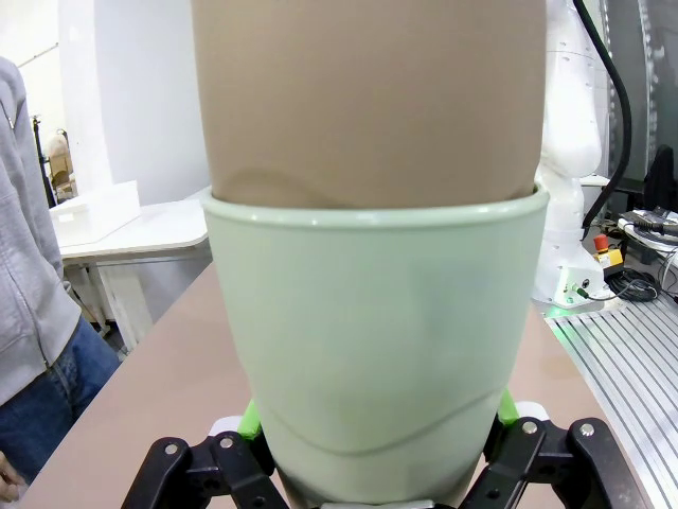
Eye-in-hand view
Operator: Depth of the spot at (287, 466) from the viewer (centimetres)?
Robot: 9.2cm
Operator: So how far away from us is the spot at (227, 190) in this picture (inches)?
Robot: 2.6in
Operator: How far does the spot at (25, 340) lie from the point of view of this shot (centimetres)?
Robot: 45.8cm
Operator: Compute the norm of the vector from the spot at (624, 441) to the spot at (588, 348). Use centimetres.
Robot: 24.7cm
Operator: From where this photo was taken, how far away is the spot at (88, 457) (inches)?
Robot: 12.4in
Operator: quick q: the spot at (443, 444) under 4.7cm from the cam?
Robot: no
